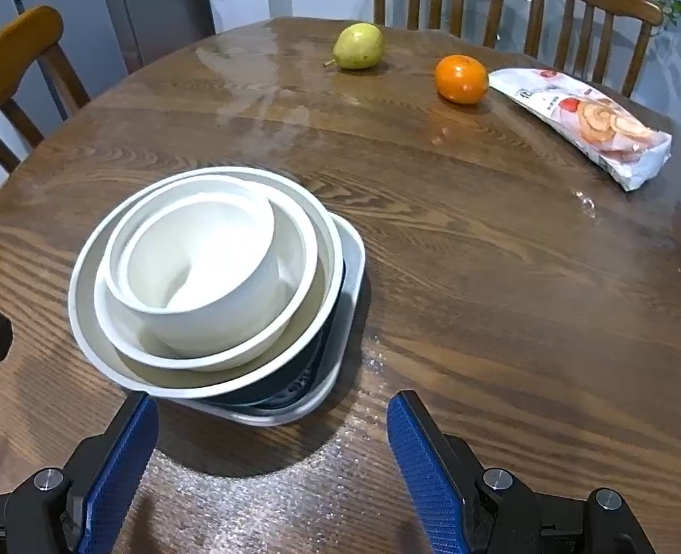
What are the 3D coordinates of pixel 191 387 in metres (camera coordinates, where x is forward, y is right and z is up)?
(0.164, -0.063, -0.048)

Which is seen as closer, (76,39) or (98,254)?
(98,254)

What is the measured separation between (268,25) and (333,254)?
557 mm

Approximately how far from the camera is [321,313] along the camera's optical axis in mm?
178

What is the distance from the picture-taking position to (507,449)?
0.697 feet

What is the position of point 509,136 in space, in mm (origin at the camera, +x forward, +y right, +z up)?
(395, 183, 147)

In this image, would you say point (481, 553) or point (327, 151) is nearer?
point (481, 553)

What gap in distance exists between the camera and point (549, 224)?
321mm

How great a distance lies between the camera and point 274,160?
0.352 meters

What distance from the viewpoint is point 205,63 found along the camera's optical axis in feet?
1.592

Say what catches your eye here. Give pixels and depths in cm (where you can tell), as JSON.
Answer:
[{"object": "orange", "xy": [461, 80], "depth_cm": 39.3}, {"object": "pear", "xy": [359, 47], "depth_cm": 42.9}, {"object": "snack bag", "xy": [586, 122], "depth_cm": 35.6}, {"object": "dark dish", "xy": [278, 390], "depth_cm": 19.6}, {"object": "white square-cornered plate", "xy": [349, 266]}]

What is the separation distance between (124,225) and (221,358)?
0.092 metres

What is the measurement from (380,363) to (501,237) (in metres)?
0.147

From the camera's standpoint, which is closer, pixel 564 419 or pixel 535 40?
pixel 564 419

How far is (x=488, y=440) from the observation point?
215 mm

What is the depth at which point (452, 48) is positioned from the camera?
0.530 meters

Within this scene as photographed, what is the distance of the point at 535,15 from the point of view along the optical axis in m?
0.907

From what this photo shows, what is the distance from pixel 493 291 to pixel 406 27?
121.5cm
